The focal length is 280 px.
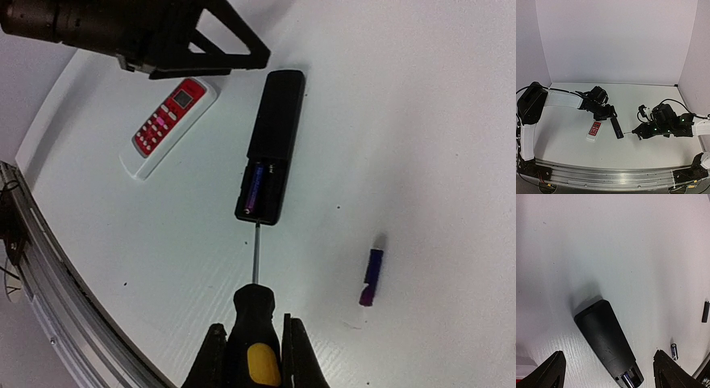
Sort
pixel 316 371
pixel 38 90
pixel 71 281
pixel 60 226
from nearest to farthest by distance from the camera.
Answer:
pixel 316 371 → pixel 71 281 → pixel 60 226 → pixel 38 90

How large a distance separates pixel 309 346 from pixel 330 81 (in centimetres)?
24.1

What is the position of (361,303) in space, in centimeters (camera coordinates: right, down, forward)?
(8.0, 7.9, 18.1)

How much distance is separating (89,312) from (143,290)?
99mm

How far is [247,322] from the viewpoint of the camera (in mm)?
91

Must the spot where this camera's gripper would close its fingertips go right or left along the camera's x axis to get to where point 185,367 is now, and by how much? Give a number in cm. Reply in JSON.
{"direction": "left", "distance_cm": 6.2}

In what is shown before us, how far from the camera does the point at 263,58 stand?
18.6 cm

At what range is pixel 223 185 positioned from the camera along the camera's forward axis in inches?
10.16

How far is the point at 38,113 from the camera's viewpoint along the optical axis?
49.8 centimetres

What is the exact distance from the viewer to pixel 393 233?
0.194 metres

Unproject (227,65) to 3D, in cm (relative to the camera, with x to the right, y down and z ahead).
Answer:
(-1.7, -8.5, 17.1)

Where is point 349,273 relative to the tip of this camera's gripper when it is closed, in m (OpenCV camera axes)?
(0.075, 0.008, 0.105)

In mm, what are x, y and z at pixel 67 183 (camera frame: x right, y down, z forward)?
(-285, -18, 362)

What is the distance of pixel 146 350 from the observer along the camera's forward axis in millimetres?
241

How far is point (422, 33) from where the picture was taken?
0.225 metres

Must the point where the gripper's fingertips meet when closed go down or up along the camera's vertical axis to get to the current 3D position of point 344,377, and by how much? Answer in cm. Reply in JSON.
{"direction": "down", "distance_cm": 9.0}

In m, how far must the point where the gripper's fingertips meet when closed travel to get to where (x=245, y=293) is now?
0.020

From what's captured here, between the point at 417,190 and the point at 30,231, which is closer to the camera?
the point at 417,190

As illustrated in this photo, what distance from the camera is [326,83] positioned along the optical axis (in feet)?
0.815

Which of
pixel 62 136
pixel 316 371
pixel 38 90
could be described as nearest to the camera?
pixel 316 371

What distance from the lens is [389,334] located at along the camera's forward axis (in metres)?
0.173

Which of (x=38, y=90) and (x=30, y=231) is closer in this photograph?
(x=30, y=231)

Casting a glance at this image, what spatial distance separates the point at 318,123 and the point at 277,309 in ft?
0.539

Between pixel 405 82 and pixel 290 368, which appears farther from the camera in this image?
pixel 405 82

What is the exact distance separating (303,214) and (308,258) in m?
0.036

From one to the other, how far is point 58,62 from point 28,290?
0.503m

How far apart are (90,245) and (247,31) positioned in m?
0.301
